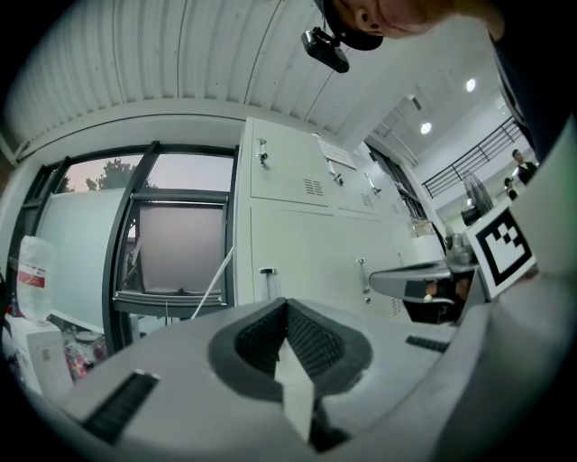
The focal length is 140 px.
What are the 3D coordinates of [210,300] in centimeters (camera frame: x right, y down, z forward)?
(-49.6, 44.8, 74.8)

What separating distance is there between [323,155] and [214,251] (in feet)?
3.080

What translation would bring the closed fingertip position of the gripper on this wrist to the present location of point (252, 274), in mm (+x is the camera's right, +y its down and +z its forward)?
(-79, 36, 156)

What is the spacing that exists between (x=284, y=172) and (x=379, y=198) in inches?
20.79

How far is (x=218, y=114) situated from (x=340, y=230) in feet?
5.066

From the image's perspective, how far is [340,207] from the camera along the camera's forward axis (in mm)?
451

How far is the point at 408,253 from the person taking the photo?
0.557 m

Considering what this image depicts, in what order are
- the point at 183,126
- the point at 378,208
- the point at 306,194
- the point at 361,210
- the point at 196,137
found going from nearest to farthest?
1. the point at 306,194
2. the point at 361,210
3. the point at 378,208
4. the point at 183,126
5. the point at 196,137

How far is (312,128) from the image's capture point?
4.650 ft

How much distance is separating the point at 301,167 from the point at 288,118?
136.8 centimetres

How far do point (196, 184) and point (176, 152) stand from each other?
55.4 cm

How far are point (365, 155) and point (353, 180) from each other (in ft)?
7.150

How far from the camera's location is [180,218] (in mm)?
917

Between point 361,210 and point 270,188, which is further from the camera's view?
point 361,210

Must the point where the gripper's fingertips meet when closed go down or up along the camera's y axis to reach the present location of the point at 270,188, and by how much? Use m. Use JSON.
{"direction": "up", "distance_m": 0.173}

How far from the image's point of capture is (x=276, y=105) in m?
1.194

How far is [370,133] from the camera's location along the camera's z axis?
342.9 cm

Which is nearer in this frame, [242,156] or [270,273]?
[270,273]

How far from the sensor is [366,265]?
39.8 centimetres

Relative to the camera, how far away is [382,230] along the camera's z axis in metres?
0.517

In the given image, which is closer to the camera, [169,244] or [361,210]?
[361,210]

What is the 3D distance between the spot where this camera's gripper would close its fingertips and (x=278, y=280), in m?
0.180

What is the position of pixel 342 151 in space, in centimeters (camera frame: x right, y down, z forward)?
(29.9, -44.2, 65.9)

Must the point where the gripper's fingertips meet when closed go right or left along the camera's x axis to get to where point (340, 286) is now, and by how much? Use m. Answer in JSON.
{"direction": "right", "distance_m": 0.131}

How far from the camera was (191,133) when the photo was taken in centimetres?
102.8

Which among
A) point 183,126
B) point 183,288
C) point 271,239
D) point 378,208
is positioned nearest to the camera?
point 271,239

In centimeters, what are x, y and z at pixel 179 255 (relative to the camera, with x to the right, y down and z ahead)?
(-78.9, 18.1, 83.4)
